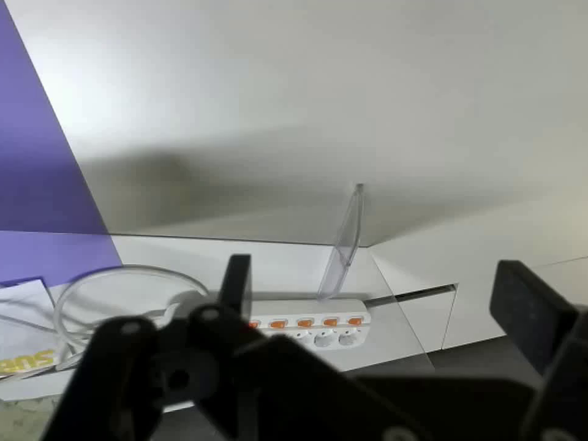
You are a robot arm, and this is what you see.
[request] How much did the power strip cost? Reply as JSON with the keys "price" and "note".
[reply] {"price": null, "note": "The photo doesn't show what the power strip cost, so I can't tell."}
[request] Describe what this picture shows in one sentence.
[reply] A dark gripper is in front of a pale surface with a purple area on the left, near a white power strip with orange switches, a white cable and a clear plastic piece.
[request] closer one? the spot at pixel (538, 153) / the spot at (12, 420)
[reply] spot at (12, 420)
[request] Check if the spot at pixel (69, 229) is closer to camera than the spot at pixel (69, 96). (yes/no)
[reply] no
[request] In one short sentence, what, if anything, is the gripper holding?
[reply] The gripper doesn't appear to be holding anything.
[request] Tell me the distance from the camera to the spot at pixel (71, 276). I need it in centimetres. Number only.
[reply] 56.9
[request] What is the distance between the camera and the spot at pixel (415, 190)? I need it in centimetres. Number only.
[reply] 63.7
